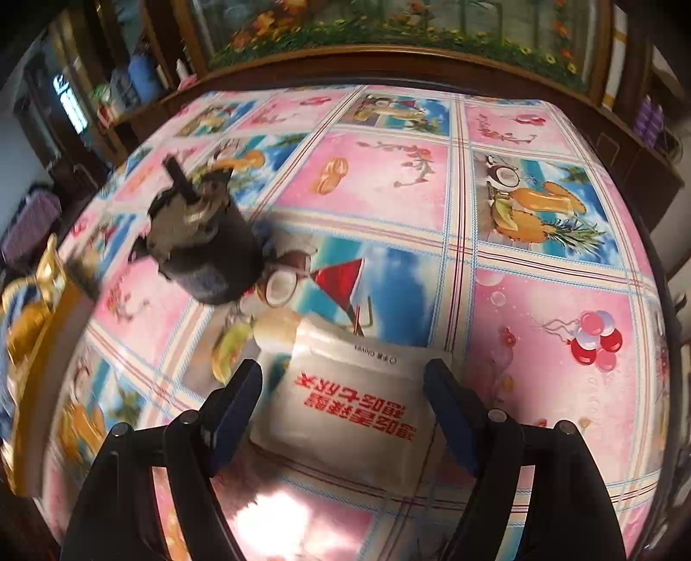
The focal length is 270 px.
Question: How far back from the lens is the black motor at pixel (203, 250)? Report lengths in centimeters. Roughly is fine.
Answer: ~12 centimeters

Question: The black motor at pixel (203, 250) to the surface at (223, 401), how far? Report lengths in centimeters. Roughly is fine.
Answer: ~7 centimeters

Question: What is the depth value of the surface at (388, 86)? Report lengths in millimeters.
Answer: ~321 millimeters

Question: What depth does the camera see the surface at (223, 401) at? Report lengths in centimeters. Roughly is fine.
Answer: ~8 centimeters

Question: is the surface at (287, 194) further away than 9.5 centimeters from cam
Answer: Yes

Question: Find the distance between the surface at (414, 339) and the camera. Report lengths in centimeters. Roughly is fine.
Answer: ~13 centimeters

